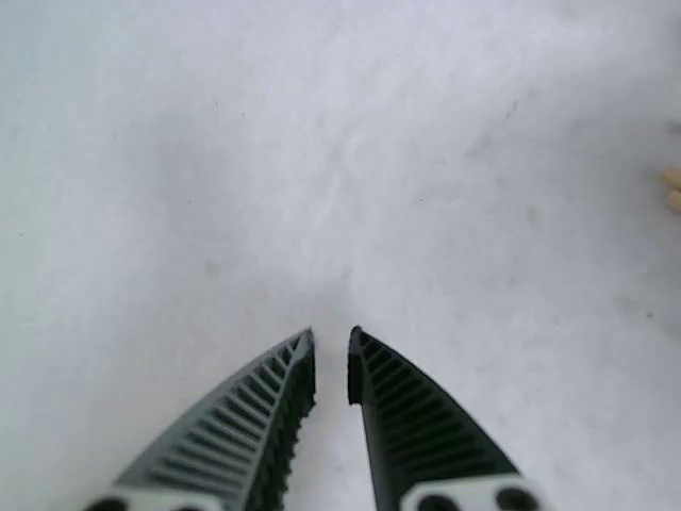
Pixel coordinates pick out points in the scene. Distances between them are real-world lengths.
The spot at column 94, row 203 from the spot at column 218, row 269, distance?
Somewhere around 64 millimeters.
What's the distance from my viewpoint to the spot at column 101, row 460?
Somewhere near 170 millimeters.
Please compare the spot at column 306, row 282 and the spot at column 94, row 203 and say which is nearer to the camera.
The spot at column 306, row 282.
